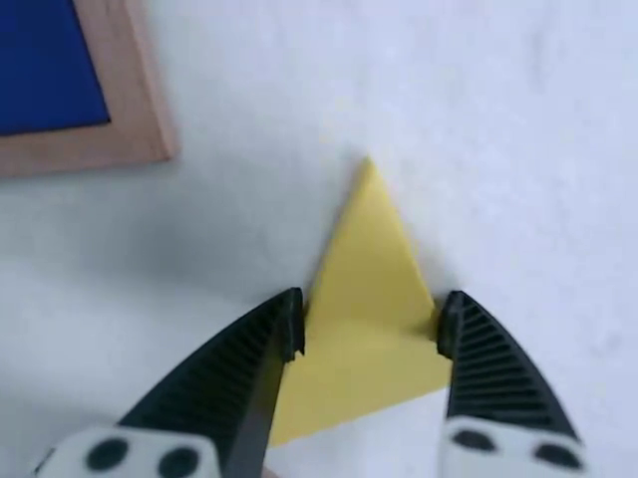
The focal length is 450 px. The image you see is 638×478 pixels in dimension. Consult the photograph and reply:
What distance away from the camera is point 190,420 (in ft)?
0.271

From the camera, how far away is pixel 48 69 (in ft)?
0.285

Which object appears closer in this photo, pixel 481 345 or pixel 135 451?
pixel 135 451

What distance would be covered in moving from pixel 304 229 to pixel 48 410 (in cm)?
11.2

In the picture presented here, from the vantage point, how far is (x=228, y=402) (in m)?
0.087

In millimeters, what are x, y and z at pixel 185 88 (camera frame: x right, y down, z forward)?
(-31, -33, 97)

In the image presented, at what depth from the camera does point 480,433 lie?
0.075 m

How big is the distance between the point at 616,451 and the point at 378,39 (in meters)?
0.140

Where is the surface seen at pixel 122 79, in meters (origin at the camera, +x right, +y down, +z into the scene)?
(-0.040, -0.031, 0.088)

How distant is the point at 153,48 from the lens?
93mm

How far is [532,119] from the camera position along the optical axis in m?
0.095

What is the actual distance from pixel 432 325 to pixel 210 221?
6.4 cm

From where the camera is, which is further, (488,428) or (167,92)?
(167,92)

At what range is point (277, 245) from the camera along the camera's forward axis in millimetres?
114

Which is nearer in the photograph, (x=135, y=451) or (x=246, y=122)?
(x=135, y=451)

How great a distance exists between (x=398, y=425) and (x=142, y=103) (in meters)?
0.116

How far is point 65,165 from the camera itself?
98mm

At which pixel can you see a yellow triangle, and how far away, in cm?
(369,255), 11.1 cm
